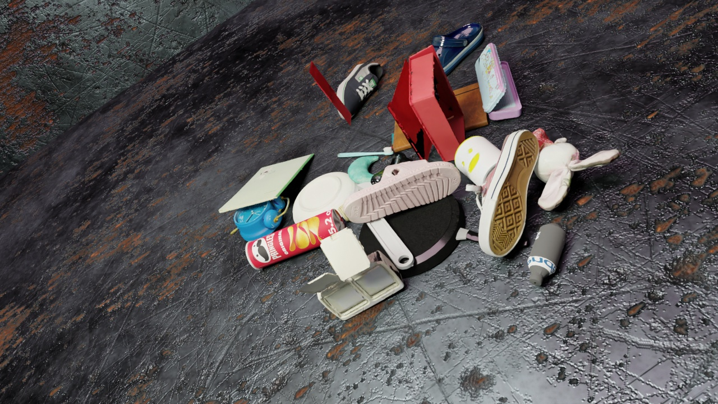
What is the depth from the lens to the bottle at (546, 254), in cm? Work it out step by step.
Opposite edges: (556, 223), (535, 285)
Real size across the view ~ 10.7 cm
Size in pixels = sqrt((556 - 535)**2 + (285 - 223)**2) = 65 px
Focal length ~ 510 px
Depth = focal length * real size / size in pixels = 510 * 10.7 / 65 = 84.0 cm
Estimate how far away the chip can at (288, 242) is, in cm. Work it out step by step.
Opposite edges: (246, 259), (344, 221)
Real size across the view ~ 23.3 cm
Size in pixels = sqrt((344 - 246)**2 + (259 - 221)**2) = 105 px
Depth = focal length * real size / size in pixels = 510 * 23.3 / 105 = 113.2 cm
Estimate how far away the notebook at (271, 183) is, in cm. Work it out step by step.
Opposite edges: (218, 212), (313, 154)
Real size across the view ~ 29.1 cm
Size in pixels = sqrt((313 - 218)**2 + (212 - 154)**2) = 111 px
Depth = focal length * real size / size in pixels = 510 * 29.1 / 111 = 133.7 cm
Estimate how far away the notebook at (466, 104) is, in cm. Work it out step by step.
Opposite edges: (392, 144), (487, 115)
Real size across the view ~ 24.6 cm
Size in pixels = sqrt((487 - 392)**2 + (144 - 115)**2) = 99 px
Depth = focal length * real size / size in pixels = 510 * 24.6 / 99 = 126.7 cm
